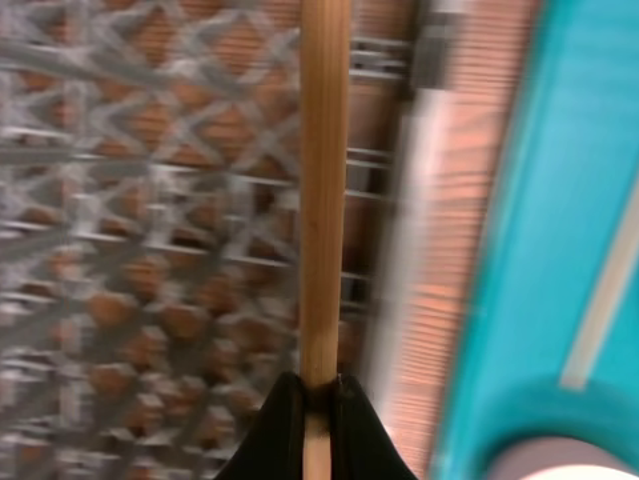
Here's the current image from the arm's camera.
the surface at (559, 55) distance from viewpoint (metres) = 0.25
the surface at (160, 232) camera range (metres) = 0.29
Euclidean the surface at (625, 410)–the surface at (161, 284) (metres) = 0.33
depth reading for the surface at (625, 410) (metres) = 0.29
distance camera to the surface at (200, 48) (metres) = 0.26
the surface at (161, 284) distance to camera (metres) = 0.29
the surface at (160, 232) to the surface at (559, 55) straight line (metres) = 0.27
